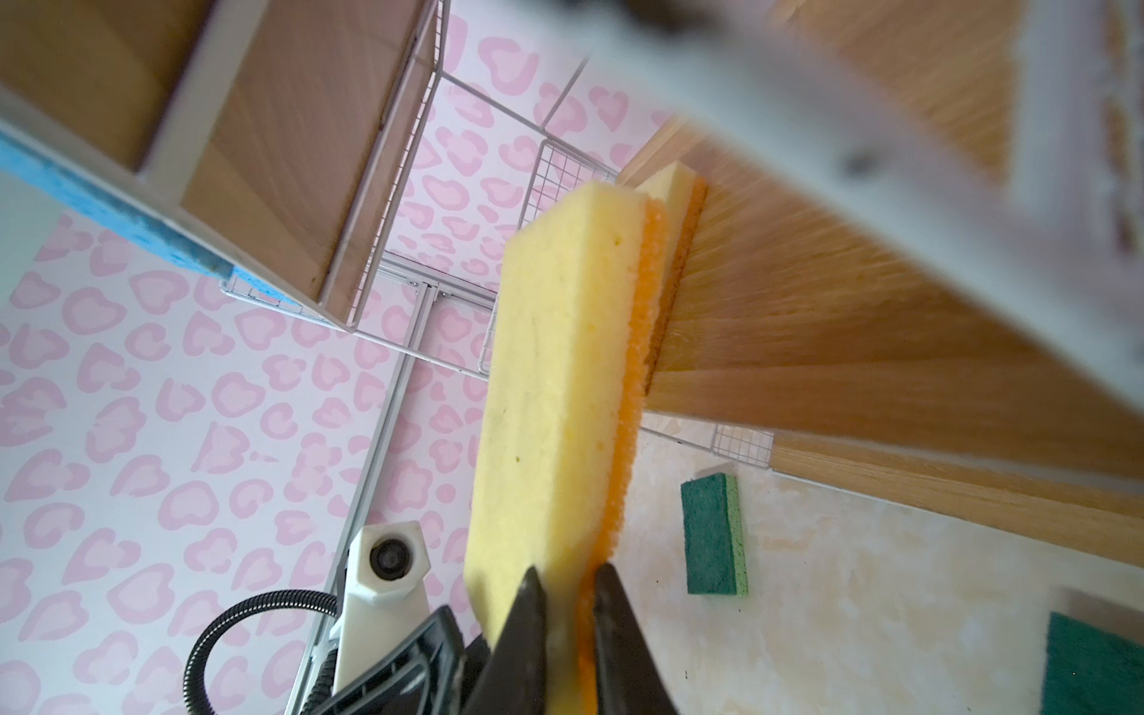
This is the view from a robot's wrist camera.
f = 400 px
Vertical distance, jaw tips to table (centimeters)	31
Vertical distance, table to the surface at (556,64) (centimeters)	32
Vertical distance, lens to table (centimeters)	36
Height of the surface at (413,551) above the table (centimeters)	34
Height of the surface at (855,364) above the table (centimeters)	26
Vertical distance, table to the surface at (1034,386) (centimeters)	26
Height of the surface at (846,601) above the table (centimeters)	0
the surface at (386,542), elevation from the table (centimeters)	35
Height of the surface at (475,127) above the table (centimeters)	38
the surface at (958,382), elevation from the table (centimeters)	26
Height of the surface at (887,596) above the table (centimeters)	0
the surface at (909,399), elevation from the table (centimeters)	26
